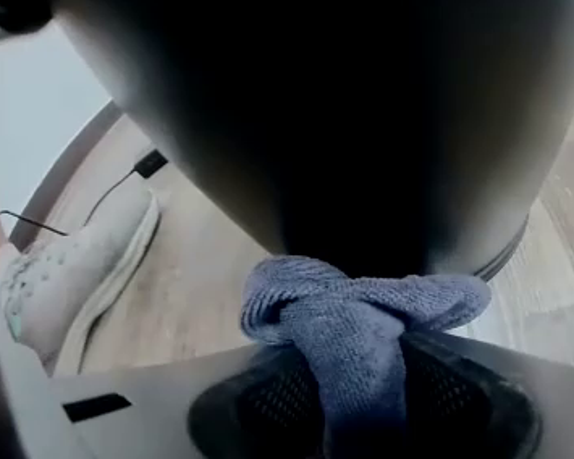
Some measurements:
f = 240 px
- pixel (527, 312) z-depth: 0.09 metres
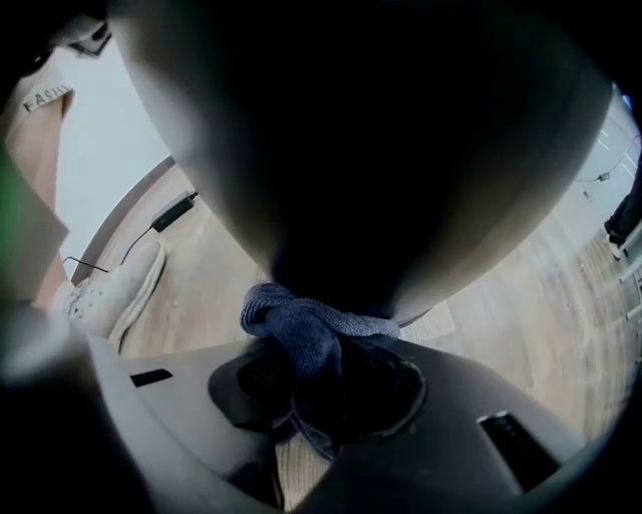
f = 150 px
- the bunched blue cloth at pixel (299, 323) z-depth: 0.08 metres
